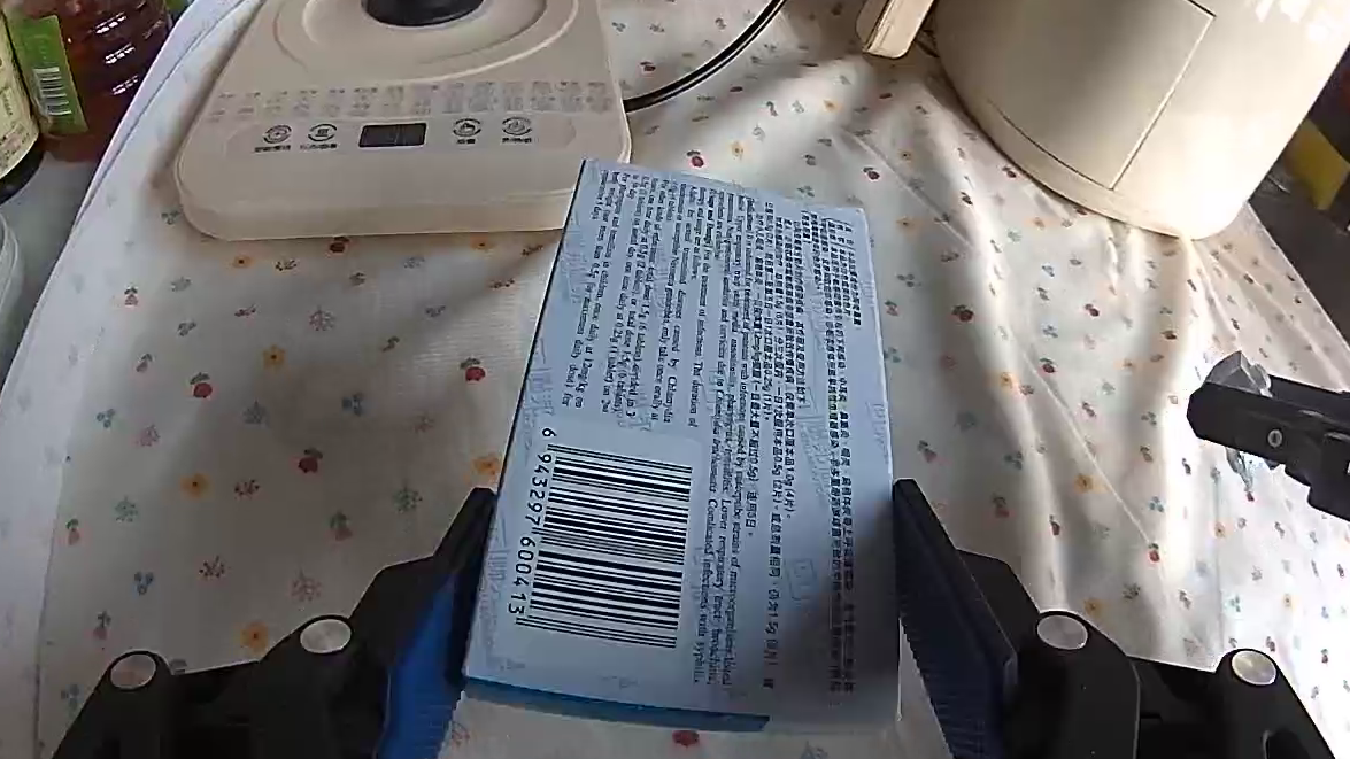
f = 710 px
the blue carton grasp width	6.3 centimetres
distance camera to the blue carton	11.1 centimetres
